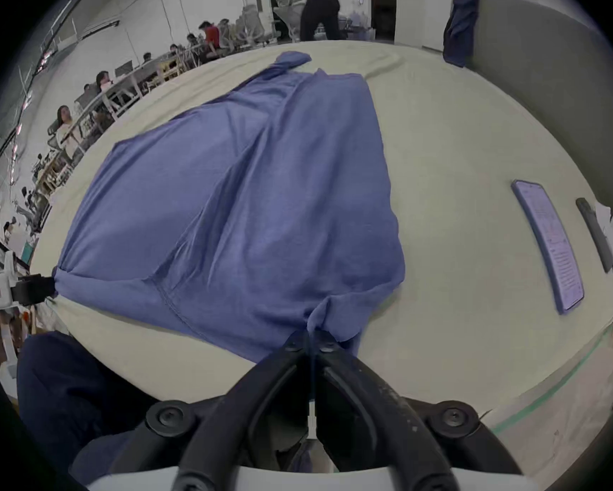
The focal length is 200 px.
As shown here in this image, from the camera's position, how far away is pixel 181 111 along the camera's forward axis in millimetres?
337

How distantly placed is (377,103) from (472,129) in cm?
15.3

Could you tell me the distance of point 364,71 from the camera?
0.32 meters

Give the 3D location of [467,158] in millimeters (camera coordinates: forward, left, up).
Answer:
(169, -184, 102)

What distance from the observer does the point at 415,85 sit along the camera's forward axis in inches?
10.95

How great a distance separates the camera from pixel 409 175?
16.7cm

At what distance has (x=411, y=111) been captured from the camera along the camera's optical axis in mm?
221

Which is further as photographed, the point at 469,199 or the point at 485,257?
the point at 469,199

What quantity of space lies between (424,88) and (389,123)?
214 millimetres

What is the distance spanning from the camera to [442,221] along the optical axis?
0.14 meters

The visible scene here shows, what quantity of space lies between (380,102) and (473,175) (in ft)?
0.58

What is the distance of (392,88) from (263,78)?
26.6cm

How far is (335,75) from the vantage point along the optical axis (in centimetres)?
29.4

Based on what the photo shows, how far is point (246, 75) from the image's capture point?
1.272ft

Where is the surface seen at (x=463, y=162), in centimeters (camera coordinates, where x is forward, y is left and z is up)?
(16.6, -17.2, 9.2)

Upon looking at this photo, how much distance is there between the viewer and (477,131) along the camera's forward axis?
0.20 metres

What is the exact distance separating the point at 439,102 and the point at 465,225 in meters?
0.27

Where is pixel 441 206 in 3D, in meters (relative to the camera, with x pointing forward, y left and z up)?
(0.148, -0.118, 0.035)

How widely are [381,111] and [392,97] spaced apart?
0.07 metres

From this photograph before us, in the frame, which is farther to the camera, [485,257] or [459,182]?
[459,182]
